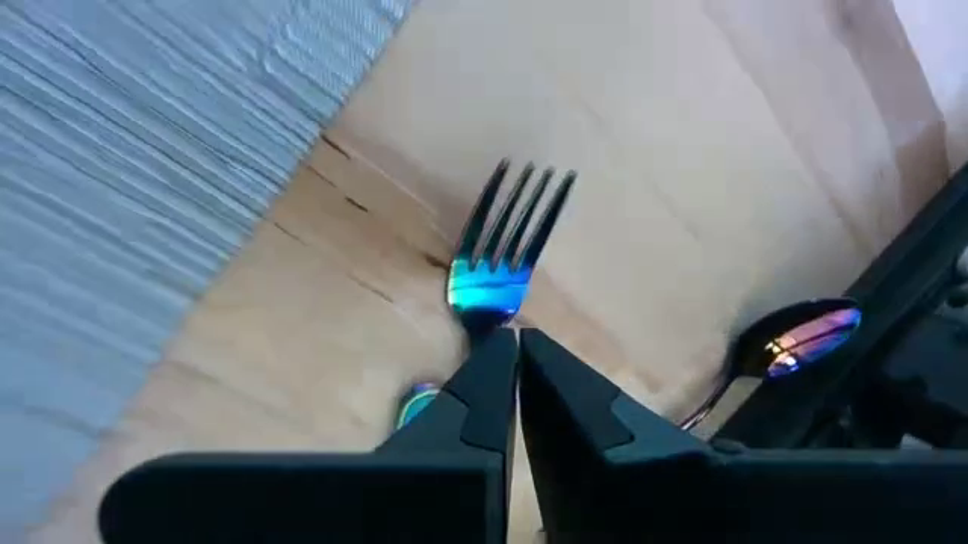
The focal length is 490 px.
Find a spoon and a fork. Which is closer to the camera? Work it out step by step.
Spoon: pixel (788, 340), depth ≈ 17.0 cm
Fork: pixel (492, 265), depth ≈ 14.2 cm
Compare the depths: 14.2 < 17.0
Closer: fork
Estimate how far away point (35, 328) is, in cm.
11.9
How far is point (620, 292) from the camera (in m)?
0.163
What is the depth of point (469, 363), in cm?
8.6
